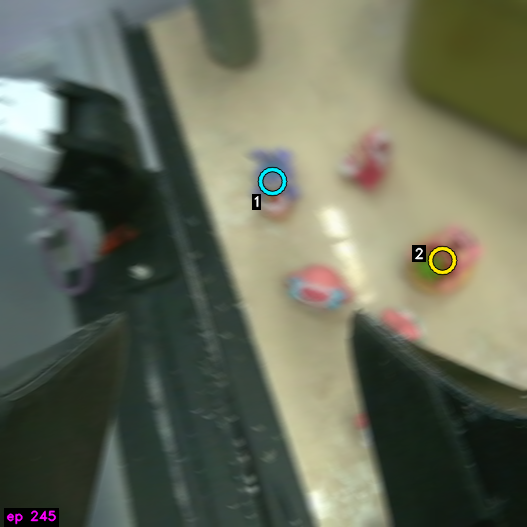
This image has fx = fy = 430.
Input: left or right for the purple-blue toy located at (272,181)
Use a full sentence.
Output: Relative to my fingers, the purple-blue toy located at (272,181) is on my right.
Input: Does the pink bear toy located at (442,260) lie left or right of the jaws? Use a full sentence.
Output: With the gripper as reference, the pink bear toy located at (442,260) sits to the right.
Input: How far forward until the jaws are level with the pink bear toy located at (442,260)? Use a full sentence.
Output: Along where the gripper points, the separation between its tips and the pink bear toy located at (442,260) is 14.7 centimeters.
